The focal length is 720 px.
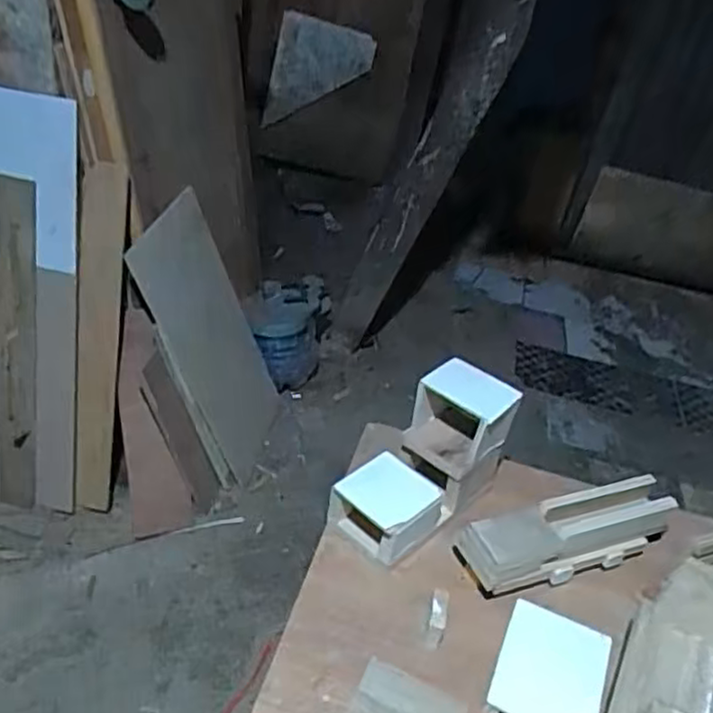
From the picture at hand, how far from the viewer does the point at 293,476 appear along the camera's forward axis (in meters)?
1.904

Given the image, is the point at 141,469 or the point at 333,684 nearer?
the point at 333,684

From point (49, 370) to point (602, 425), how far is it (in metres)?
1.644

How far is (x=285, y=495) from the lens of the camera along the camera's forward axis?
1.868 m

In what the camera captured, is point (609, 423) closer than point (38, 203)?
No

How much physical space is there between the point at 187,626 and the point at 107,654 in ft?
0.554

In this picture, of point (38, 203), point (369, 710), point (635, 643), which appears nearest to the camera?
point (369, 710)

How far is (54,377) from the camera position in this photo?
159.8 cm

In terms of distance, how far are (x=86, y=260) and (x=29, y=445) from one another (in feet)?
1.500

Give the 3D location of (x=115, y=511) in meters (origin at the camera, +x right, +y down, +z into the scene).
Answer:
(-0.580, 0.375, 1.707)

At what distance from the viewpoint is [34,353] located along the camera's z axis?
5.147ft

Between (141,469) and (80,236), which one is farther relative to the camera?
(141,469)

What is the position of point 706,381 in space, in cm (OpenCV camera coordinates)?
(126.4, 9.6, 264.1)

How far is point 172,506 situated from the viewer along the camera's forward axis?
5.706 ft

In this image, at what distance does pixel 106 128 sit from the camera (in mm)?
1409

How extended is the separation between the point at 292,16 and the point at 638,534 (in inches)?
89.59

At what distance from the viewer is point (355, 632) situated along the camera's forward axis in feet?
2.659

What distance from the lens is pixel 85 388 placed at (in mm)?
1635

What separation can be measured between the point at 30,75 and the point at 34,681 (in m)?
1.165

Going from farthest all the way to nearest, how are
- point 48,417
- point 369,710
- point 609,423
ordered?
point 609,423, point 48,417, point 369,710

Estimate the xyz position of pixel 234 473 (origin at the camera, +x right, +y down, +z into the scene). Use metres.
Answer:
(-0.318, 0.308, 1.864)

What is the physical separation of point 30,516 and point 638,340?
2.185 meters

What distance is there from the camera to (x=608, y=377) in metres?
2.538
